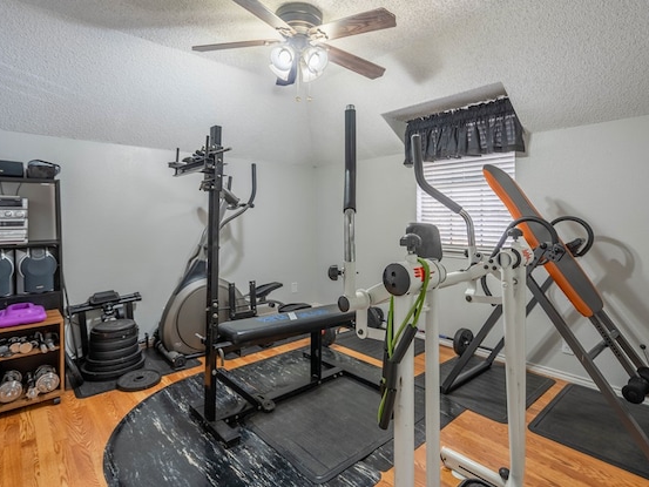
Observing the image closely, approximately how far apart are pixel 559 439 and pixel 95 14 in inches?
145

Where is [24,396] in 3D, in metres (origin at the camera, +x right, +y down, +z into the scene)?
(-1.99, 1.01, 2.36)

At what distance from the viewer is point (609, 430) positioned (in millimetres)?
2139

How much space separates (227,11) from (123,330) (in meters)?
2.41

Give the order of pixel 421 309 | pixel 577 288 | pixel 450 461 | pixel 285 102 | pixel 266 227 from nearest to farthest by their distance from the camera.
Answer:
1. pixel 421 309
2. pixel 450 461
3. pixel 577 288
4. pixel 285 102
5. pixel 266 227

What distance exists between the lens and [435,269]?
1.16 m

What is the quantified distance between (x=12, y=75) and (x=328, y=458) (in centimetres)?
311

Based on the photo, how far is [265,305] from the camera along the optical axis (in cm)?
393

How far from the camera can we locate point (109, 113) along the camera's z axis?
2.90 meters

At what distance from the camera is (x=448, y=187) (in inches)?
137

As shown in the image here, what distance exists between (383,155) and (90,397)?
3376mm

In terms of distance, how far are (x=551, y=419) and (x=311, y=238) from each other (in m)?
3.20

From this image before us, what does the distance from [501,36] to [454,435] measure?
96.6 inches

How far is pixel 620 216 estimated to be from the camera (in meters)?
2.52

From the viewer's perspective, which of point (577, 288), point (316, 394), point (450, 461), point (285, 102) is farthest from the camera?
point (285, 102)

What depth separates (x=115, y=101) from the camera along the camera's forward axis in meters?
2.83

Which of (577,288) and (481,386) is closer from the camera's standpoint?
(577,288)

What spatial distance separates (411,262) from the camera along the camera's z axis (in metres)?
1.13

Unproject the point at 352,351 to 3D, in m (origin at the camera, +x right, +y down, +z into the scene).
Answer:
(0.27, 1.02, 3.42)

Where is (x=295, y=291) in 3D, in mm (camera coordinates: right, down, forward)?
(-380, 621, 4644)

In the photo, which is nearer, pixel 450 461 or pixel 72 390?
pixel 450 461

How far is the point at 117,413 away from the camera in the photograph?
7.57 feet
